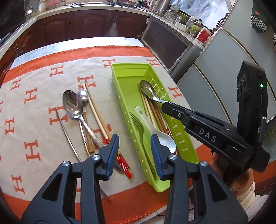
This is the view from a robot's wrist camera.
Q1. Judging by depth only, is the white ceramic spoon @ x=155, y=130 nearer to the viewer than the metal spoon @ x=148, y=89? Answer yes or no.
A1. yes

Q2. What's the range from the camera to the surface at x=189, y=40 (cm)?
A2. 52.1 centimetres

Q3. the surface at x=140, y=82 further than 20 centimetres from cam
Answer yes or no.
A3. yes

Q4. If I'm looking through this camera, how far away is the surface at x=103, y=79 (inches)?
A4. 10.7 inches

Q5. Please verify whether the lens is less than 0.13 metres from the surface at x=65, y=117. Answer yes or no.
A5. no

